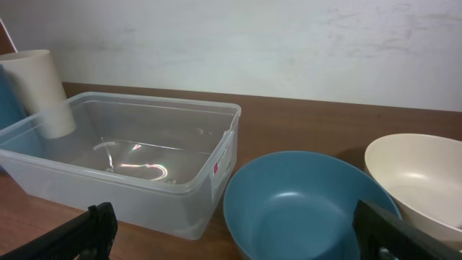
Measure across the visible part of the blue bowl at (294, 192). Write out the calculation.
Real size ≈ 16.5 cm
Edges: (224, 205), (395, 205)
Apparent size = 395 − 224 = 171 px
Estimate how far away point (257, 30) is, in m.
0.555
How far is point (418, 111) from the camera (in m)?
0.523
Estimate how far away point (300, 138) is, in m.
0.456
